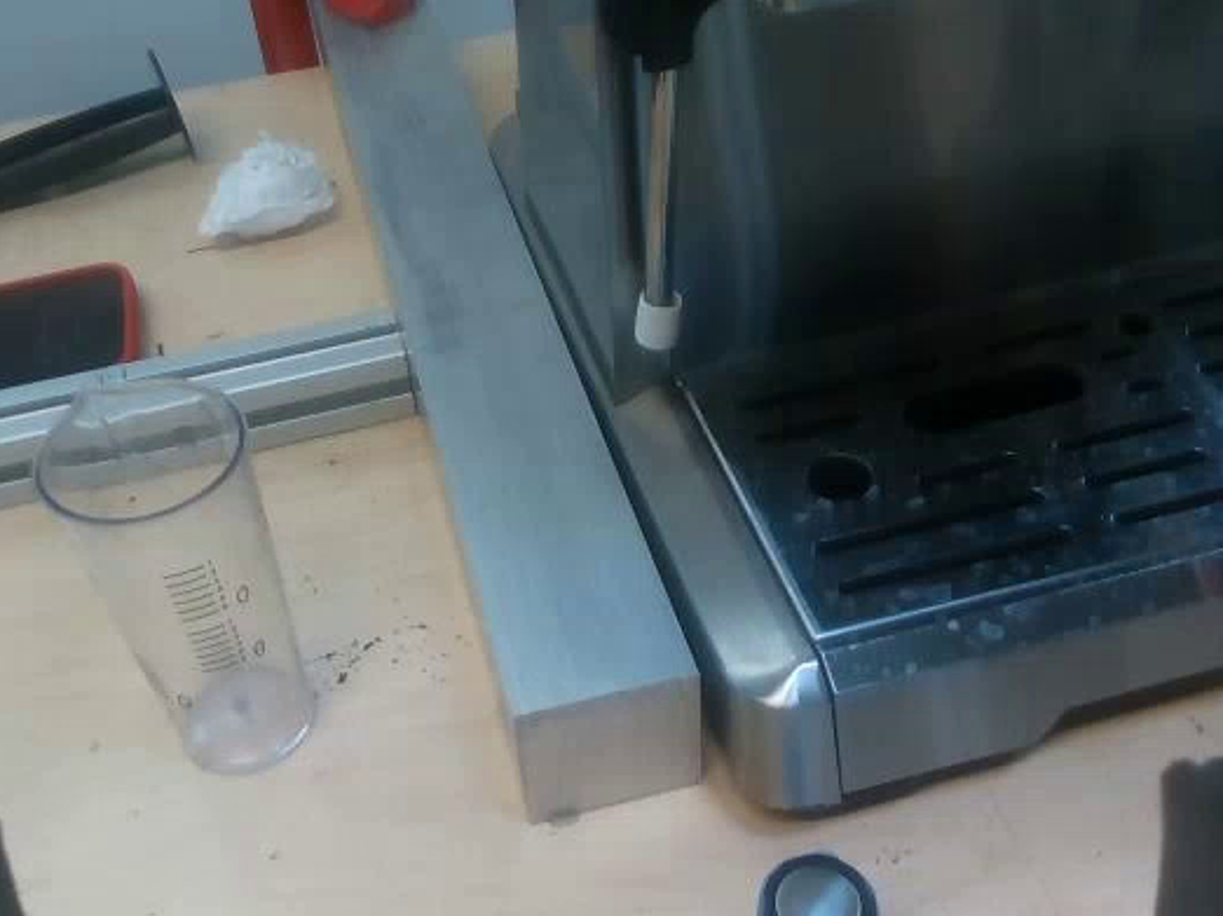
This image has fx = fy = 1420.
Question: For my lab report, what is the width of the white crumpled tissue (centimetres)?
Answer: roughly 5.1 cm

Question: The white crumpled tissue — depth (centimetres)?
Answer: roughly 60.5 cm

Question: What's the distance from my viewpoint to the long metal bar (centimetres)?
Answer: roughly 42.6 cm

